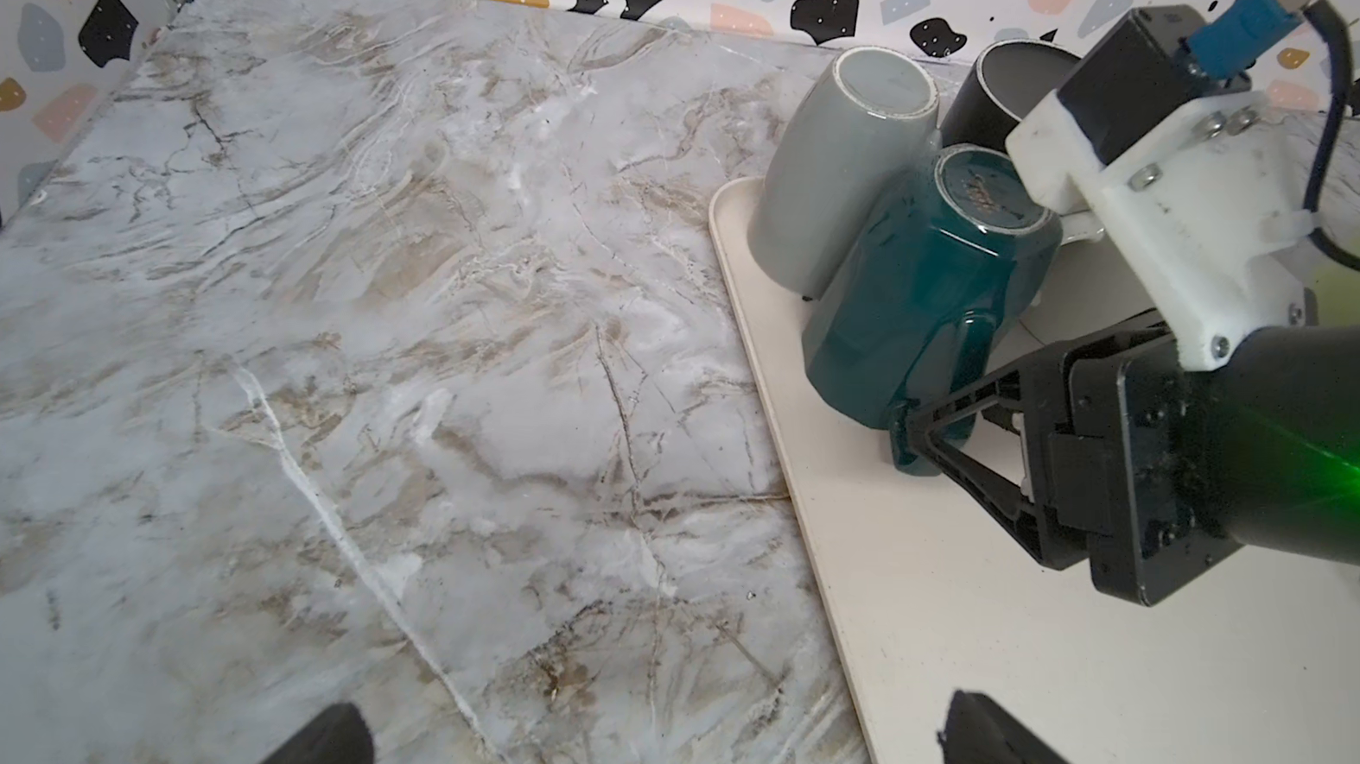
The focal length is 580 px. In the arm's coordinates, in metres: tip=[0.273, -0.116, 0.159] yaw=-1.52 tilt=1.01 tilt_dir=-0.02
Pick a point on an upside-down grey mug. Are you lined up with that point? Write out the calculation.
Upside-down grey mug: pixel (830, 166)
Spot straight below the gripper: (618, 755)
Error right in the picture ≈ 0.090 m
Error up in the picture ≈ 0.230 m
Picture right, in the arm's axes = (cos(yaw), sin(yaw)) = (cos(-1.52), sin(-1.52)) = (0.051, -0.999)
Picture up, in the arm's axes = (-sin(yaw), cos(yaw)) = (0.999, 0.051)
Move = error right * picture right + error up * picture up = 0.090 * (0.051, -0.999) + 0.230 * (0.999, 0.051) = (0.234, -0.078) m
Goal = tip + move = (0.273, -0.116) + (0.234, -0.078) = (0.507, -0.194) m
Distance to move = sqrt(0.234^2 + (-0.078)^2) = 0.247 m
Lined up (within 0.02 m)? 0.247 >= 0.02, so no
